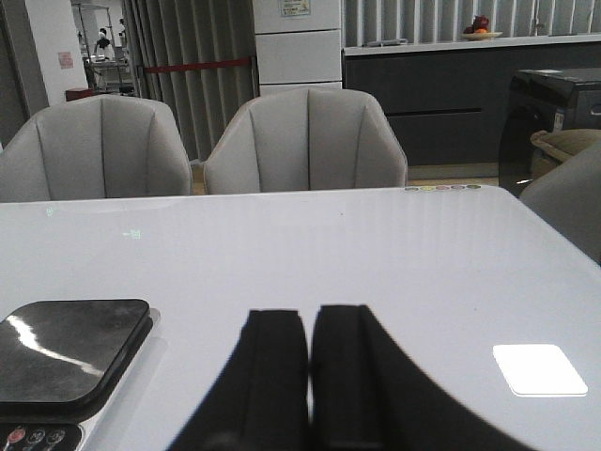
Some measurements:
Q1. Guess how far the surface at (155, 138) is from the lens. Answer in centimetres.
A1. 116.0 cm

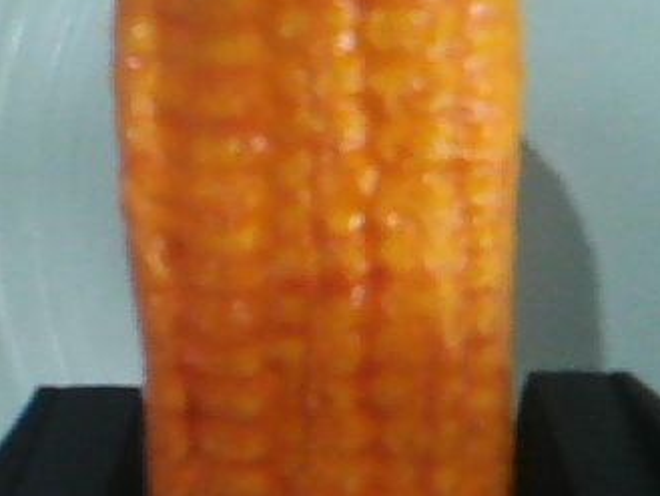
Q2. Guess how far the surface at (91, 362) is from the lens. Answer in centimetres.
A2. 18.9 cm

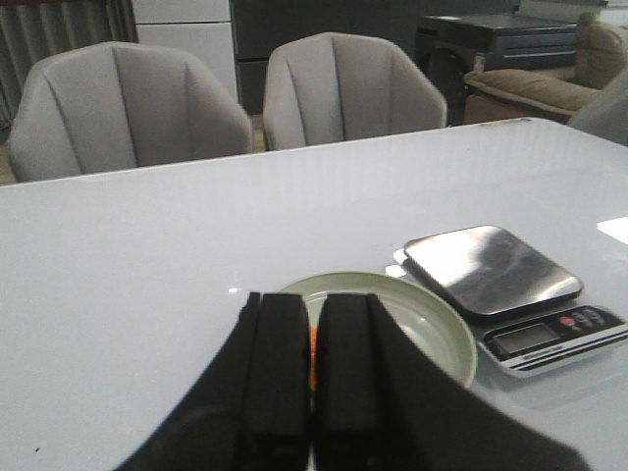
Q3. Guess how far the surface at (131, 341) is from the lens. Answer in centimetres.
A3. 46.7 cm

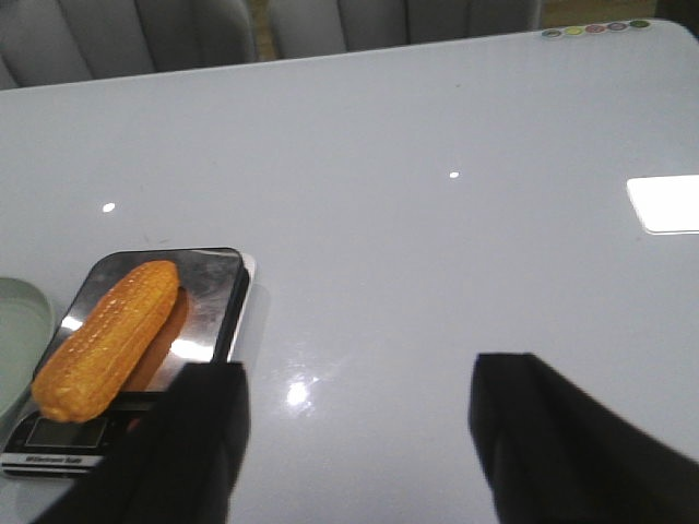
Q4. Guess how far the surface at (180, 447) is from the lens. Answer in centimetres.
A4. 8.4 cm

